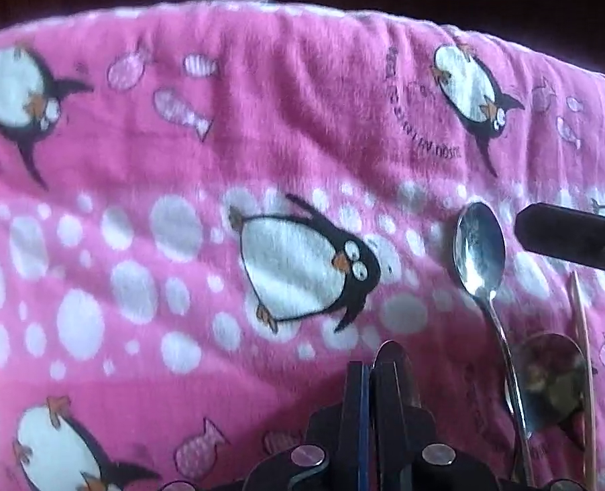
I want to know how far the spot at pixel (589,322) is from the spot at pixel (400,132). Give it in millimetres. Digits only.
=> 133
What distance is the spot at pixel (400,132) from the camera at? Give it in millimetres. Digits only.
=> 163
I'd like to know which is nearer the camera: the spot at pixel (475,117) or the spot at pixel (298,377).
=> spot at pixel (298,377)
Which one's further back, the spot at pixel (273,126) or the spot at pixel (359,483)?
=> spot at pixel (273,126)
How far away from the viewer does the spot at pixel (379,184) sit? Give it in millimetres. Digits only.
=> 166
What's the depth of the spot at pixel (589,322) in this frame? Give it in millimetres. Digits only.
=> 169
